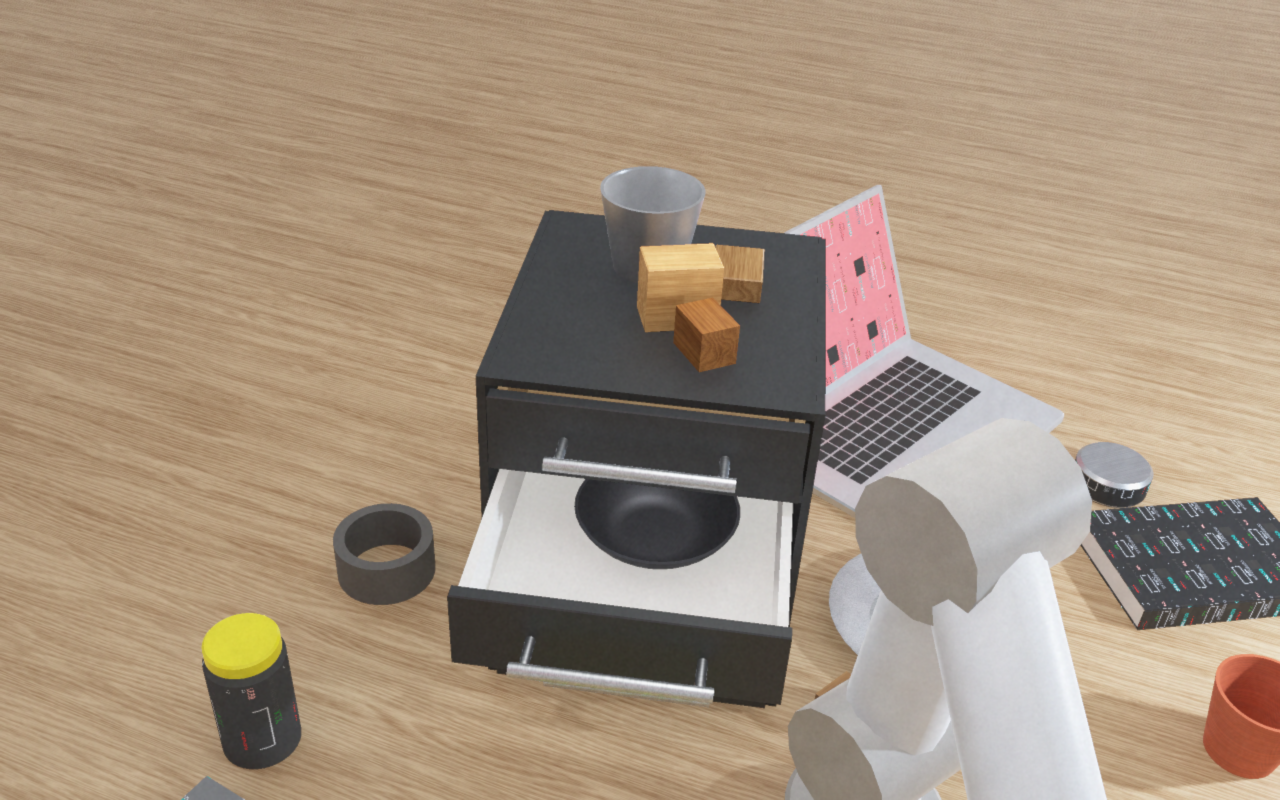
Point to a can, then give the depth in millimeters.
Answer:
(1114, 474), 1352 millimeters

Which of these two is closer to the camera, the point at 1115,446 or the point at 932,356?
the point at 1115,446

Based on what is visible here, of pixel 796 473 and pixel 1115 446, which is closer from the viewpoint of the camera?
pixel 796 473

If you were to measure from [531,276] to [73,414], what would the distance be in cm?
68.5

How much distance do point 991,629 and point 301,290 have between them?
120.0 cm

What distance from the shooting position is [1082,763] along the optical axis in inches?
27.20

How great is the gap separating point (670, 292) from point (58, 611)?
68.4 cm

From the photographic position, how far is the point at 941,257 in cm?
182.0

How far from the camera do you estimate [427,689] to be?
1.104 m

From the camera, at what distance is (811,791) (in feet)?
3.076

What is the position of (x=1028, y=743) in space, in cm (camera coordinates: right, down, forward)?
(22.3, 19.8, 68.9)

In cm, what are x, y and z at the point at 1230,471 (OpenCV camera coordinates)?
(70.2, 8.5, 142.4)

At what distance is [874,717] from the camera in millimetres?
866

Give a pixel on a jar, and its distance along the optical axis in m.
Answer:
[251, 690], 0.963 m

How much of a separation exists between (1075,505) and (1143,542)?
1.935 feet

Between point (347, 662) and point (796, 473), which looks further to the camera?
point (347, 662)

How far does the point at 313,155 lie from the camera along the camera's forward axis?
2.010m

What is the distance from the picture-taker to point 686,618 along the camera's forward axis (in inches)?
33.76

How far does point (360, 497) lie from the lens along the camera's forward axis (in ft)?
4.317
